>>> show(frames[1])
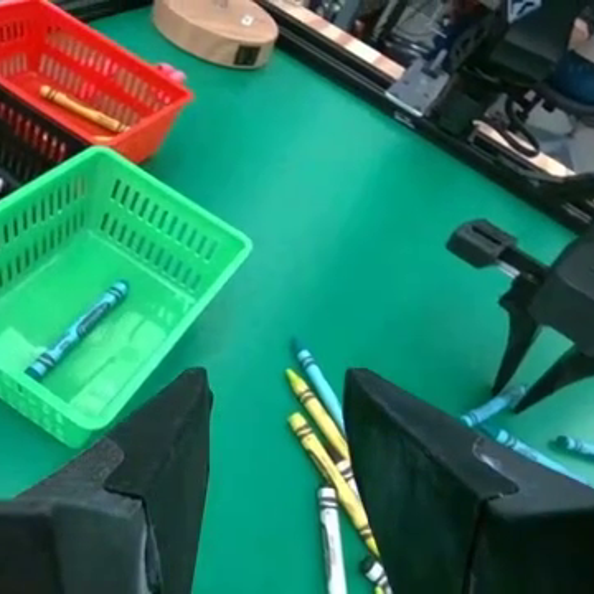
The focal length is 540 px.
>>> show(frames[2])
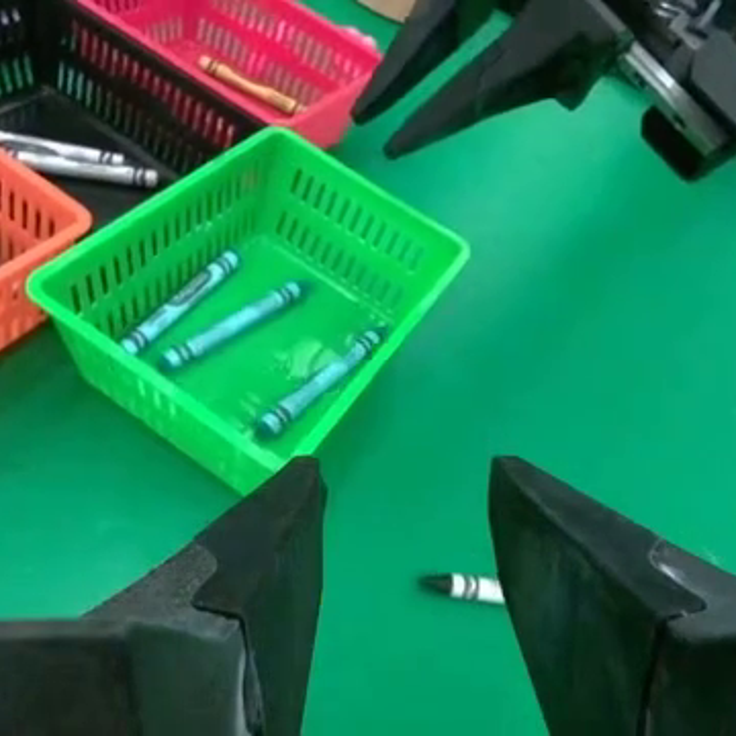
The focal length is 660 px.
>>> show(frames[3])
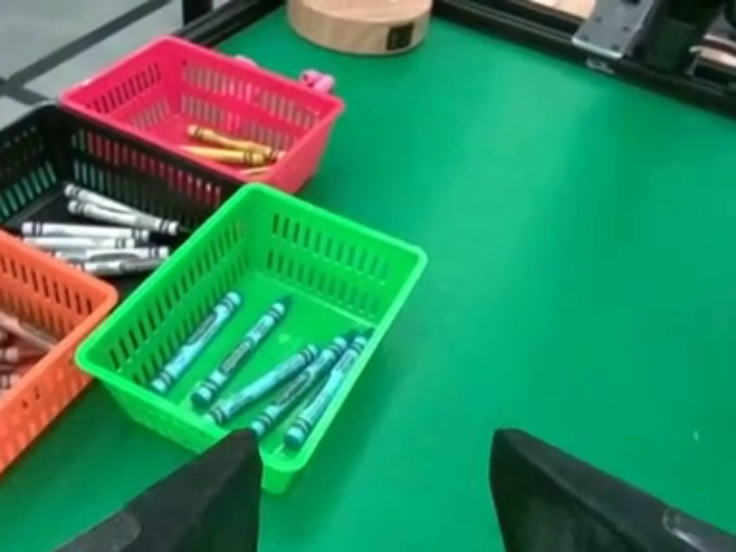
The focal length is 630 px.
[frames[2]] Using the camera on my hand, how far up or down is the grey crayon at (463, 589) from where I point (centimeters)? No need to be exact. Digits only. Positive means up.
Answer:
-11
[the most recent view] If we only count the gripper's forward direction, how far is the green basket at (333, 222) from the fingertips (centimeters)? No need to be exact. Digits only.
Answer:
25
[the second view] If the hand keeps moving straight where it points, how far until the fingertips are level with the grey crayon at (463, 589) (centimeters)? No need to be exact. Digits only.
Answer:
12
